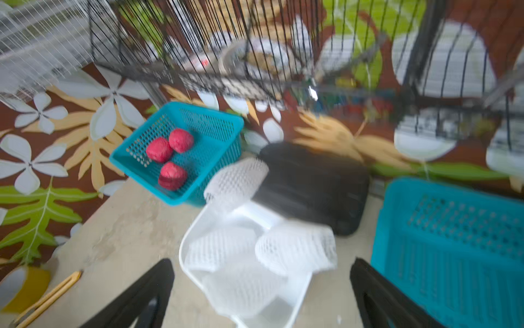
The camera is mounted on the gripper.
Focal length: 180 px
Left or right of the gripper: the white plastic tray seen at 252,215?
Left!
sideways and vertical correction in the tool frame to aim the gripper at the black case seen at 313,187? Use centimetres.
To center the black case seen at 313,187 on the tool axis, the gripper moves 10.2 centimetres right and 11.3 centimetres down.
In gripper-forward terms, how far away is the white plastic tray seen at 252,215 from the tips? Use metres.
0.261 metres.
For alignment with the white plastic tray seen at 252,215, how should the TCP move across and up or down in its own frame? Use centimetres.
The sideways and vertical offset from the gripper's axis to the white plastic tray seen at 252,215 is 2.3 centimetres left and 19.7 centimetres down.
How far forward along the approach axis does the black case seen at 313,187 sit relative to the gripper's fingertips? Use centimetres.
Around 24.3 centimetres forward.
